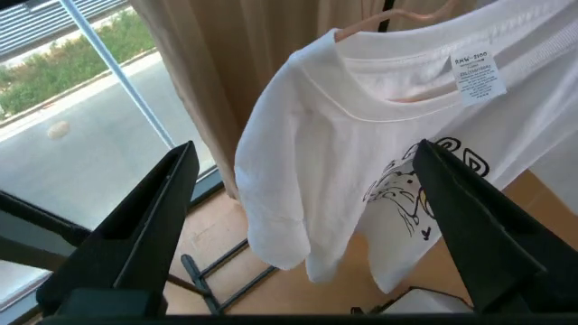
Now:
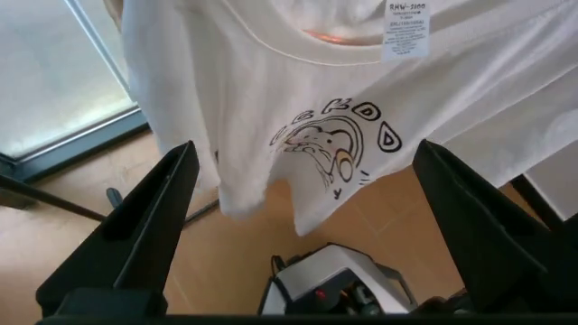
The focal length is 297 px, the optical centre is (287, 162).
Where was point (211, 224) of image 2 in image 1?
[282, 280]
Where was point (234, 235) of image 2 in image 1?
[306, 289]
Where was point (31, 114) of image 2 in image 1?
[117, 195]
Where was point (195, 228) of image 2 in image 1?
[266, 287]
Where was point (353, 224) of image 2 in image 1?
[432, 264]
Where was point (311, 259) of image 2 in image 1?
[394, 307]
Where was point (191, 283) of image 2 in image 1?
out of view
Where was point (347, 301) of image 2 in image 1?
out of view
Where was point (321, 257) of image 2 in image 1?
[405, 304]
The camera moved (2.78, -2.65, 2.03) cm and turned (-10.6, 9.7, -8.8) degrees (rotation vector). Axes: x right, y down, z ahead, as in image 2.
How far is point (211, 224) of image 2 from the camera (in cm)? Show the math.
In image 1: (282, 280)
Lens distortion: small
With the camera's turn undone = (282, 280) rotated by (10.6, -9.7, 8.8) degrees = (219, 216)
Parallax in x = 219 - 211 = 8 px, too small to triangulate
Estimated depth ≈ 124.7 cm
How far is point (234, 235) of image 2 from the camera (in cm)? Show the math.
In image 1: (306, 289)
Lens distortion: small
With the camera's turn undone = (306, 289) rotated by (10.6, -9.7, 8.8) degrees = (241, 227)
Parallax in y = 227 - 235 = -8 px, too small to triangulate
Estimated depth ≈ 124.6 cm
